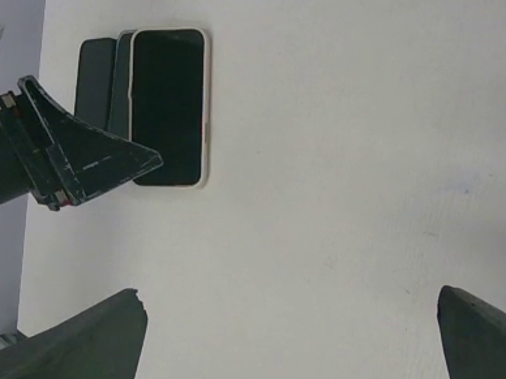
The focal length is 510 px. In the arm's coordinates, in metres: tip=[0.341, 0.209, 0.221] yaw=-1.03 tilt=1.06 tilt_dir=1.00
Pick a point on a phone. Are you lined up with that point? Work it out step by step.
Phone: pixel (168, 59)
Where the gripper would land if lowered straight down: (504, 271)
Gap right in the picture ≈ -0.307 m
Gap up in the picture ≈ 0.198 m
Picture right, in the arm's axes = (cos(yaw), sin(yaw)) = (cos(-1.03), sin(-1.03)) = (0.515, -0.857)
Picture up, in the arm's axes = (-sin(yaw), cos(yaw)) = (0.857, 0.515)
Move = gap right × picture right + gap up × picture up = -0.307 × (0.515, -0.857) + 0.198 × (0.857, 0.515) = (0.012, 0.365) m
Target = tip + move = (0.341, 0.209) + (0.012, 0.365) = (0.353, 0.574) m
Distance to move = √(0.012² + 0.365²) = 0.365 m
Lined up (within 0.02 m)? 0.365 ≥ 0.02, so no
